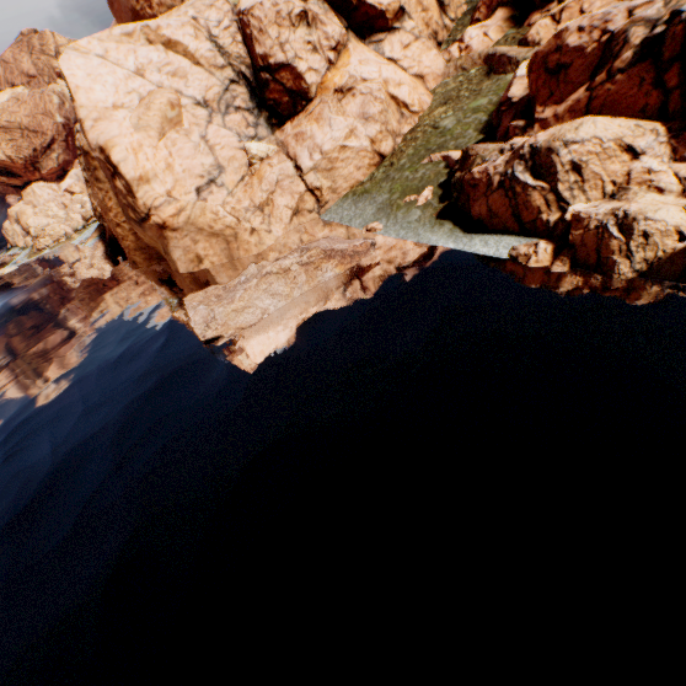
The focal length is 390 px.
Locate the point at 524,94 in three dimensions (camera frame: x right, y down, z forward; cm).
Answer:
(1191, -1644, 2635)

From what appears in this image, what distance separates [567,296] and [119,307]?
3366 centimetres

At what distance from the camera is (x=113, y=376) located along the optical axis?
23.7m

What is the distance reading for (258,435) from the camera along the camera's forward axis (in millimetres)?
15629

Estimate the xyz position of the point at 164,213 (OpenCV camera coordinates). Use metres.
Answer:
(-15.64, -11.31, 33.62)

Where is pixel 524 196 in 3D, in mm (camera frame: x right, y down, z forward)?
(8964, -7306, 19869)

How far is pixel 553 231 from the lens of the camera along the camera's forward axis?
1933 centimetres

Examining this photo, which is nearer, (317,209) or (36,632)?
(36,632)

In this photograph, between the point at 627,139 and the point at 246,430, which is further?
the point at 627,139

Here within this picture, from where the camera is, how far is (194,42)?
38038mm

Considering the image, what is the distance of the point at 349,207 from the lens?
3341cm

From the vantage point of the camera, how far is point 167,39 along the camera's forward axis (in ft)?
122

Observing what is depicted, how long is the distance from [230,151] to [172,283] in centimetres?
1556

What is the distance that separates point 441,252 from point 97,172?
32.8 m

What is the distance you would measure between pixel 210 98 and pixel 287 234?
18.0m

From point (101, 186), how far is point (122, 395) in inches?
995

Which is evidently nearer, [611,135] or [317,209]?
[611,135]

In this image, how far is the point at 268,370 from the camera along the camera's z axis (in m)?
19.0

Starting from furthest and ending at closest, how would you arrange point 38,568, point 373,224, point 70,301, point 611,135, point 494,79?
point 70,301
point 494,79
point 373,224
point 611,135
point 38,568

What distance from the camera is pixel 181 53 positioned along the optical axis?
37.7m

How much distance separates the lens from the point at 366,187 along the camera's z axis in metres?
33.7

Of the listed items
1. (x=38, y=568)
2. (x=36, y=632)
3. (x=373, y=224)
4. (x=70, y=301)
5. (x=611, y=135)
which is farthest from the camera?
(x=70, y=301)

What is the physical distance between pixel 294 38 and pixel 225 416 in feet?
126
